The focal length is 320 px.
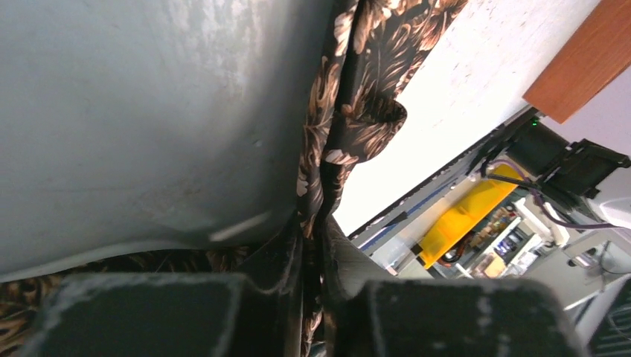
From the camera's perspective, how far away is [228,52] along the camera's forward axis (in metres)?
0.07

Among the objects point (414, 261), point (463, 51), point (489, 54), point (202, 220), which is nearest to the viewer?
point (202, 220)

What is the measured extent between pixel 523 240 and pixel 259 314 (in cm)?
493.2

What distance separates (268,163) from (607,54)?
0.34 meters

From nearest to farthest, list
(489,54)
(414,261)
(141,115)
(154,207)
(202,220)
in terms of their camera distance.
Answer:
(141,115)
(154,207)
(202,220)
(489,54)
(414,261)

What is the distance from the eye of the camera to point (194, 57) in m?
0.07

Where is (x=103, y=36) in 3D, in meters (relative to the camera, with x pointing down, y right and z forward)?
(-0.023, -0.035, 0.052)

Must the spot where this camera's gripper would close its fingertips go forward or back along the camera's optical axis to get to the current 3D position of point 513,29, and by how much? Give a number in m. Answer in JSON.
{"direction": "forward", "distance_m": 0.028}

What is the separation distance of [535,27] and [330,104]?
19.8 centimetres

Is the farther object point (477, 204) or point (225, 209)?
point (477, 204)

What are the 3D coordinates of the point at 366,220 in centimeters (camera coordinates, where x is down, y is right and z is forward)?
(3.7, 4.3, 28.5)

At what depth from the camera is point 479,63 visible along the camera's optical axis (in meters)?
0.18

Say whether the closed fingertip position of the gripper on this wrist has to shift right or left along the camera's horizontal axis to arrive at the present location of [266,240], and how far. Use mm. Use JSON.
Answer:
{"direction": "left", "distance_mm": 23}

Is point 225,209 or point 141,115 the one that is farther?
point 225,209

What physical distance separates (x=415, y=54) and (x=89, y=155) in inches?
3.63

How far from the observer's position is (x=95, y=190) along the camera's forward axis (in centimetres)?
7.3

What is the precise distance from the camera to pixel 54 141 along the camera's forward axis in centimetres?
5.9

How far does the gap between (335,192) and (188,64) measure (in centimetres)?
6.7

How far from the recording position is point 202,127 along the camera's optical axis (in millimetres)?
80

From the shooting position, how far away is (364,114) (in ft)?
0.33

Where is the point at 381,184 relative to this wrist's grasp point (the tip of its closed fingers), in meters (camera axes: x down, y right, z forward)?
(-0.014, 0.048, 0.081)

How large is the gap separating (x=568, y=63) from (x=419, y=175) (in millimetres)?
184

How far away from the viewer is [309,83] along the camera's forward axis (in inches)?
3.77

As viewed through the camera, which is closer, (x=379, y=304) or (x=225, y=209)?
(x=379, y=304)

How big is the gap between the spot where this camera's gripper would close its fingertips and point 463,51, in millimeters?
108

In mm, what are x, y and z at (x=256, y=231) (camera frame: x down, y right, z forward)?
(24, -28, 146)

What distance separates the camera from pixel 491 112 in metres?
0.30
